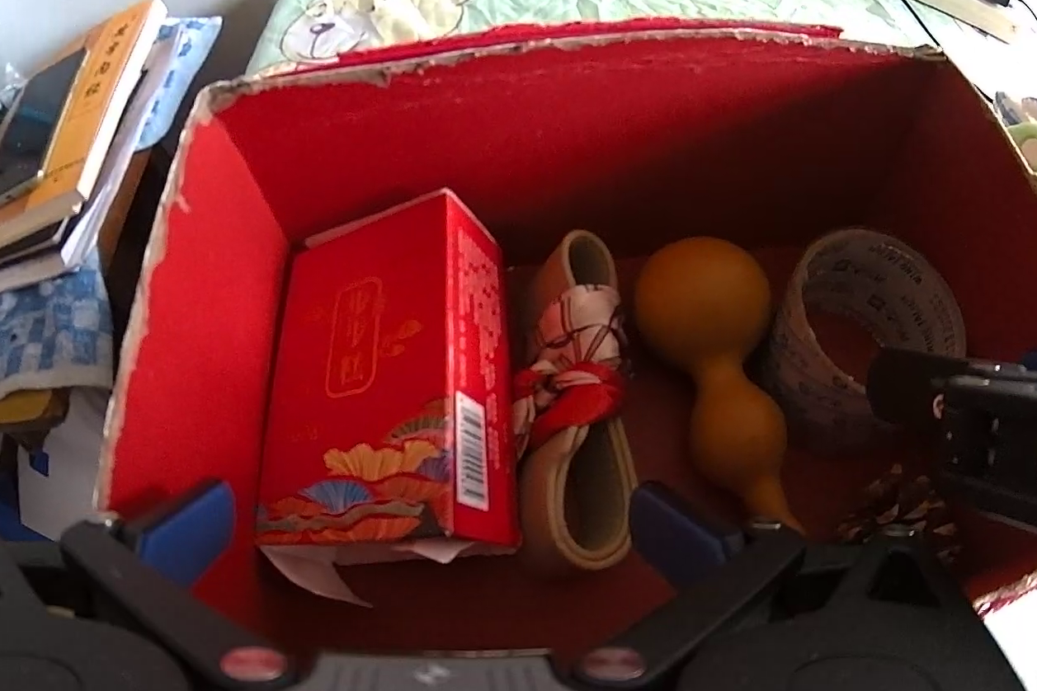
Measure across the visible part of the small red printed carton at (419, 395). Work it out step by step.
Physical span ≈ 9.3 cm
Endpoints: (268, 401), (511, 392)
Apparent span = sqrt((511 - 268)^2 + (401 - 392)^2) = 243 px
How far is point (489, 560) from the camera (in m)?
0.223
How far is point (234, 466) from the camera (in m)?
0.200
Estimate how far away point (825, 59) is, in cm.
17.8
